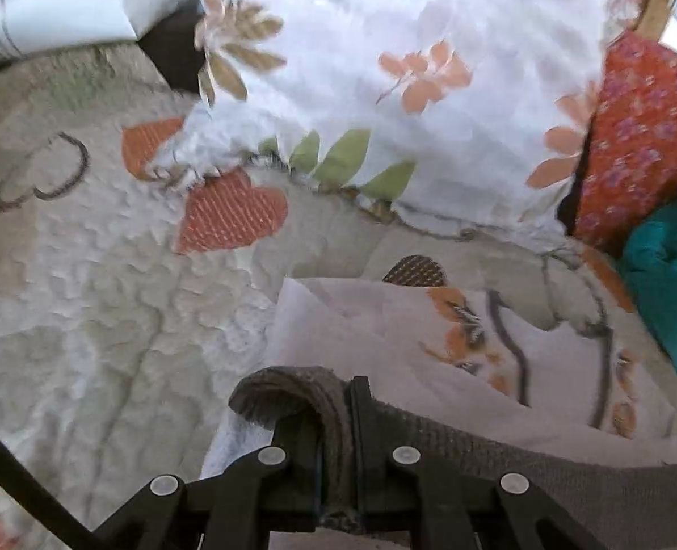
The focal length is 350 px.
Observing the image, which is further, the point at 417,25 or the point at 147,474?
the point at 417,25

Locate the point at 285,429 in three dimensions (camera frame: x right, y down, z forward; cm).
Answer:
(-1.5, 4.4, 9.2)

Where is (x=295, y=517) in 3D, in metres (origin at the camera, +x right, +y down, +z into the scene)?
(-0.009, 0.052, 0.062)

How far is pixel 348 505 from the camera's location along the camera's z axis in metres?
0.07

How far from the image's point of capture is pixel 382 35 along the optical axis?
24.2 centimetres

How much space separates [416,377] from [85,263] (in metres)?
0.23

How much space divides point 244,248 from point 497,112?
23.6 cm

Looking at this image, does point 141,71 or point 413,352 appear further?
point 141,71

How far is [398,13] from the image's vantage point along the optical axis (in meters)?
0.23

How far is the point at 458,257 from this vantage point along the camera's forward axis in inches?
11.56

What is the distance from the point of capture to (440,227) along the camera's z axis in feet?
1.01

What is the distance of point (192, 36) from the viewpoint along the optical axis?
0.34 metres

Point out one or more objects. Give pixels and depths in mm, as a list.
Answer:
- pale garment (399,335): 224 mm
- floral pillow (399,57): 245 mm
- quilt (87,284): 188 mm

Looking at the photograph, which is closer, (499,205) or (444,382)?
(444,382)

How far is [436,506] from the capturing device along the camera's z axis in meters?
0.06

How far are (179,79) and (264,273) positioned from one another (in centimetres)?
33.4

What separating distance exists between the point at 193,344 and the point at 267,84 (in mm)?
218

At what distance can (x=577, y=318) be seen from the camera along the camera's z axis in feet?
0.94
